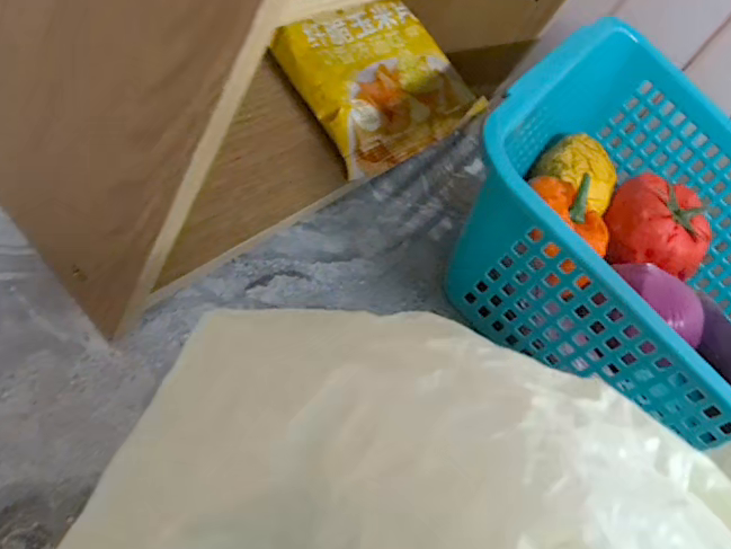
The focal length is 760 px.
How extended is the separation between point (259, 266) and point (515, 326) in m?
0.142

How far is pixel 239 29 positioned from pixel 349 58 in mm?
241

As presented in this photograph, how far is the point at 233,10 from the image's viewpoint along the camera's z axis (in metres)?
0.217

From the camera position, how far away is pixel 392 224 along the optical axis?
1.495 feet

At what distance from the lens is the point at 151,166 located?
26.6cm

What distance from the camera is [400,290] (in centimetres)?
43.0

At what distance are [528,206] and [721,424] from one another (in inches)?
5.38

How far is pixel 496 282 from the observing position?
405 mm

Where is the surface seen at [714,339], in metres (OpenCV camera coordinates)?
(0.228, 0.040, 0.486)

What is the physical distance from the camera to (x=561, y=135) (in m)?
0.547

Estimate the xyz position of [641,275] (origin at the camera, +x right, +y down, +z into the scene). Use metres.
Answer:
(0.166, 0.001, 0.449)

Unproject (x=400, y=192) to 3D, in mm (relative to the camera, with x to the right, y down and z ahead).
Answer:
(22, -48, 475)

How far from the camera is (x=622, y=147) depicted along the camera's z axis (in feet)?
1.831

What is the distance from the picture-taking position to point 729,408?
1.140 ft

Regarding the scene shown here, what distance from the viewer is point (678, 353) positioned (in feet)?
1.134
